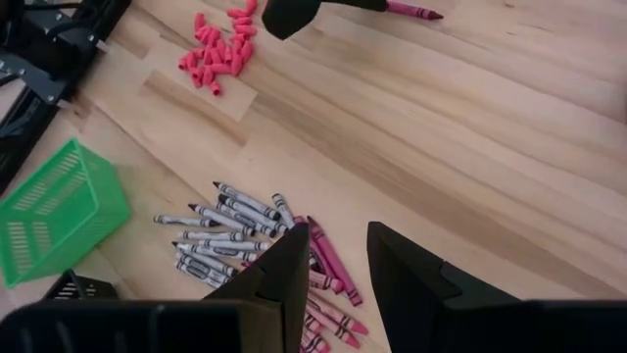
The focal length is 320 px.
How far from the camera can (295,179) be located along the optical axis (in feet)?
1.075

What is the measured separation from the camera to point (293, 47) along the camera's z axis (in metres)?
0.368

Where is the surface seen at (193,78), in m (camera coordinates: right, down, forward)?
(-0.148, -0.126, 0.399)

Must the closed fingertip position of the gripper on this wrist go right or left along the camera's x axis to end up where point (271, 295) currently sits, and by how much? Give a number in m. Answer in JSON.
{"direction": "left", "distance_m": 0.018}

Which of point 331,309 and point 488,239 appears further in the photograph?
point 331,309

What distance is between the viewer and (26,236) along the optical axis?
0.402m

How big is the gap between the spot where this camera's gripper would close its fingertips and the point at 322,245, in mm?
191

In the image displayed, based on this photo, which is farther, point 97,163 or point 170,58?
point 170,58

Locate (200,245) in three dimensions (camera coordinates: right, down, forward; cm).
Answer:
(-11.7, 7.1, 33.6)

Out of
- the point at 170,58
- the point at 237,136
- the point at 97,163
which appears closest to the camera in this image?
the point at 237,136

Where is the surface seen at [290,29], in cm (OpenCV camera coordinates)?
(-1.7, -12.1, 25.7)

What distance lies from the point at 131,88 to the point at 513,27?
468 mm

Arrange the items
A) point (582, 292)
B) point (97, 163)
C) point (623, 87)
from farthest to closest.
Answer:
point (97, 163), point (623, 87), point (582, 292)

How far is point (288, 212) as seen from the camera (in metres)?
0.316

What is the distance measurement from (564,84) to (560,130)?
0.041 meters

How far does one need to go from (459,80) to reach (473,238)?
14.5cm

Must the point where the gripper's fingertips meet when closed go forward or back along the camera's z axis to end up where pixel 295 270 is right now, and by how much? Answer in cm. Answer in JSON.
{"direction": "back", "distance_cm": 3.9}

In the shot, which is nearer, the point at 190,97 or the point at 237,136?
the point at 237,136

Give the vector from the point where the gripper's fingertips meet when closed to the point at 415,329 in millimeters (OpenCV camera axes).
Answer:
(13, 15, -39)

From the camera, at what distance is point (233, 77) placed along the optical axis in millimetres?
387

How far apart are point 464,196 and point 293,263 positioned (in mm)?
240

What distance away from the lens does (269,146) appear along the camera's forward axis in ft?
1.140

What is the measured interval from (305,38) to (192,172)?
0.669ft

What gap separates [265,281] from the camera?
2.52 inches

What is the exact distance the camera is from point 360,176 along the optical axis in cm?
30.6

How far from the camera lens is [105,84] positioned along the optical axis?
0.468m

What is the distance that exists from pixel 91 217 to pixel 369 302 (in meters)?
0.302
